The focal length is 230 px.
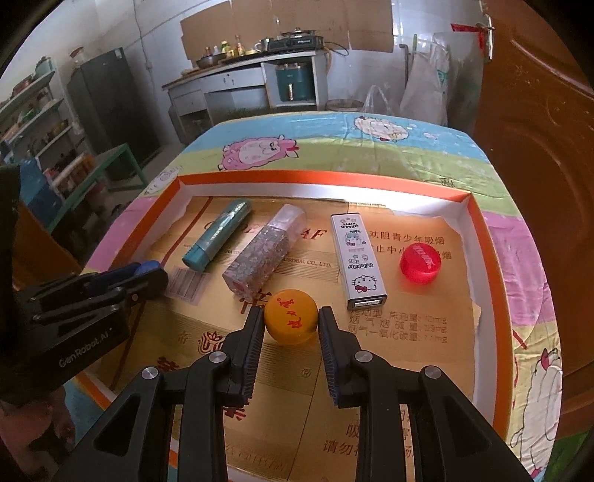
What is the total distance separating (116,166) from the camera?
5.863 feet

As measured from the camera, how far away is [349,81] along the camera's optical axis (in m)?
1.346

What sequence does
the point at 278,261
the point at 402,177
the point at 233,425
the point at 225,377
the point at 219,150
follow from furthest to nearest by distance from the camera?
the point at 219,150, the point at 402,177, the point at 278,261, the point at 233,425, the point at 225,377

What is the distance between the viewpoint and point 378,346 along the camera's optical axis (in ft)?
0.400

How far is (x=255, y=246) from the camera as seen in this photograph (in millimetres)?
153

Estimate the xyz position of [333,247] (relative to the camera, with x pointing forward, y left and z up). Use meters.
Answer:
(0.171, -0.030, 0.005)

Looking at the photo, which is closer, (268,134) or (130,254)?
(130,254)

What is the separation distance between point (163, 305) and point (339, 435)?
0.504ft

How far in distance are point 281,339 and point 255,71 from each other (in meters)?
1.565

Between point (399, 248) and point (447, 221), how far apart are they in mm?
60

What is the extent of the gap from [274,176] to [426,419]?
20.2cm

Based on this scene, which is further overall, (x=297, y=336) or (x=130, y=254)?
(x=130, y=254)

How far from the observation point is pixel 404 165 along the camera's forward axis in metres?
0.237

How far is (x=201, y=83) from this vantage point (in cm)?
120.1

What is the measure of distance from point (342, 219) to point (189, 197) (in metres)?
0.179

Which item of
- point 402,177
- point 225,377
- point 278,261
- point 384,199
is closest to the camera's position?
point 225,377

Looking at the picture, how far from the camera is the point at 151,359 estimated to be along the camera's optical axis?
0.133 m

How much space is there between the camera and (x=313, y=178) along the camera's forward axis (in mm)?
191

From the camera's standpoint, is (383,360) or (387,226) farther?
(387,226)

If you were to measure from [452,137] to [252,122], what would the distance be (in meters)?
0.380

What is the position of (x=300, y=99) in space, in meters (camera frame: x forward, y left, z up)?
(1.292, -0.050, 1.046)

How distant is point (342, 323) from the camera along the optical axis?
0.133m

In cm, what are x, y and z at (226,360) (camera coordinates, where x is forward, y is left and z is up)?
(7.7, 2.5, -4.0)
